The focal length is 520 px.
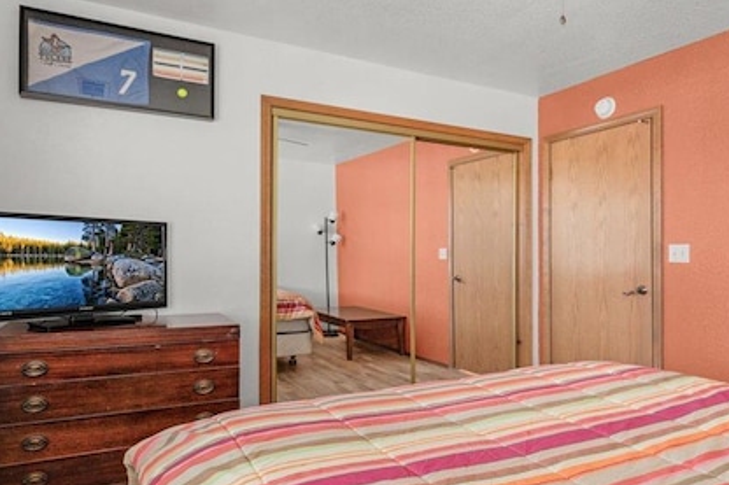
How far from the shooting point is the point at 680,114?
10.6ft

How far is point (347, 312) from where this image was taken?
4045 millimetres

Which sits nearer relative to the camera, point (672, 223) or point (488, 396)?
point (488, 396)

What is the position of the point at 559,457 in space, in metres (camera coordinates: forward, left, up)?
(1.15, -0.44, -0.49)

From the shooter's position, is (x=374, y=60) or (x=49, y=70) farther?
(x=374, y=60)

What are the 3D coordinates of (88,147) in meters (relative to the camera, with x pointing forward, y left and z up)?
(2.83, 1.45, 0.49)

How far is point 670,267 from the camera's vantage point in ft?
10.7

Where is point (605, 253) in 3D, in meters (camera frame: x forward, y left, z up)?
(3.66, -1.73, -0.08)

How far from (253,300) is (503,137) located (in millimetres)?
2341

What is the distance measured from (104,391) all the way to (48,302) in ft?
1.55

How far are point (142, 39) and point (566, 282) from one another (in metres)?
3.28

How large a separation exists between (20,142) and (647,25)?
341 centimetres

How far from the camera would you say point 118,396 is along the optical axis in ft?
7.63

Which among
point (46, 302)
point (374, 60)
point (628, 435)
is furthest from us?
point (374, 60)

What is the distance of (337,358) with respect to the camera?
398 centimetres

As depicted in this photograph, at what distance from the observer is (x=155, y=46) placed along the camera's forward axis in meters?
2.97

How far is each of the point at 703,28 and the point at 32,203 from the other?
378 cm

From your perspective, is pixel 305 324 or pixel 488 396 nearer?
pixel 488 396

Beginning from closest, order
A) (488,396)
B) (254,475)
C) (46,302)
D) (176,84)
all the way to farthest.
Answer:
(254,475)
(488,396)
(46,302)
(176,84)

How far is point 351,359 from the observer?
4.11 metres

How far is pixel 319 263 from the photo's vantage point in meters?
3.84

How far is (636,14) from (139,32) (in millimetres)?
2713

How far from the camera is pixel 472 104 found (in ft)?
13.2
